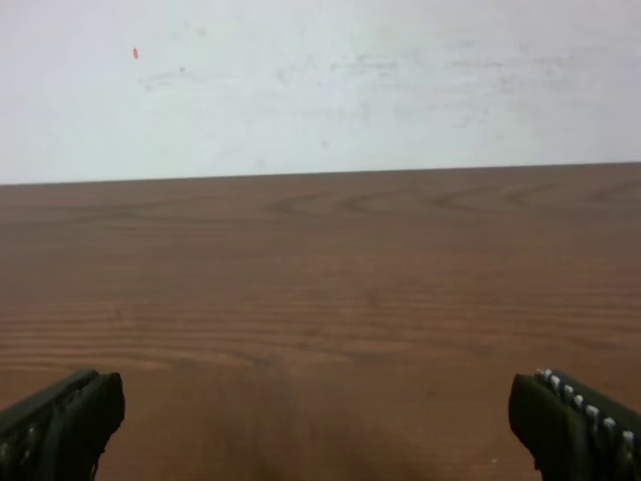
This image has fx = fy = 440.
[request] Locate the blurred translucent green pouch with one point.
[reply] can't see any blurred translucent green pouch
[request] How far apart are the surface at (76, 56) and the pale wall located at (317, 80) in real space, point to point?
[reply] 0.298m
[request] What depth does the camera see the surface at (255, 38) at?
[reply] 0.528m
